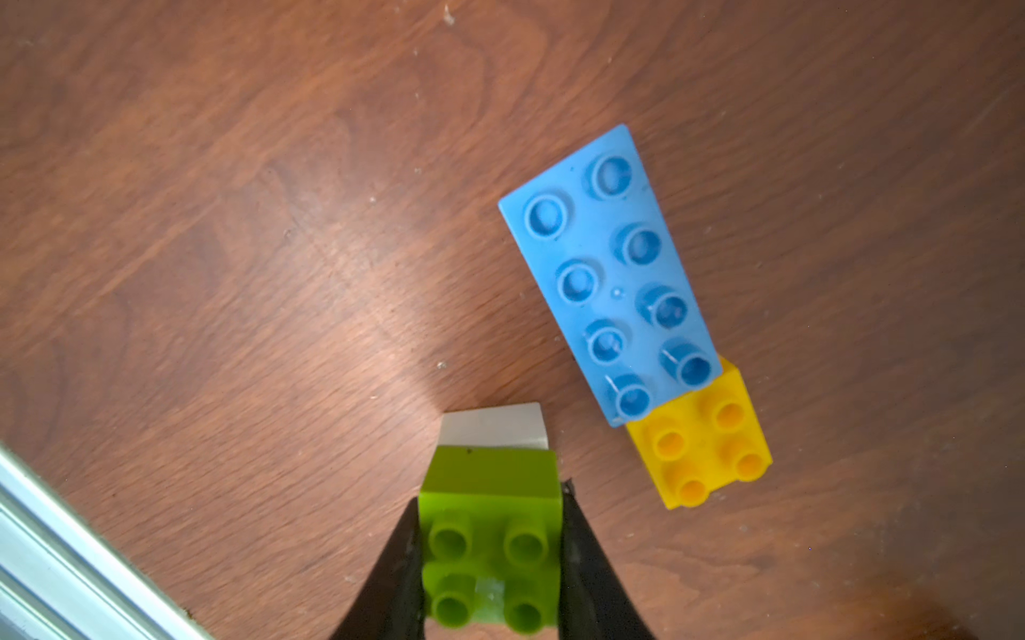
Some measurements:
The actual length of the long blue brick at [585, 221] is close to 60mm.
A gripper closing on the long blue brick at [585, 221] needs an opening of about 31mm.
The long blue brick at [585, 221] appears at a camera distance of 80mm.
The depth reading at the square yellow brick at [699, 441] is 95mm.
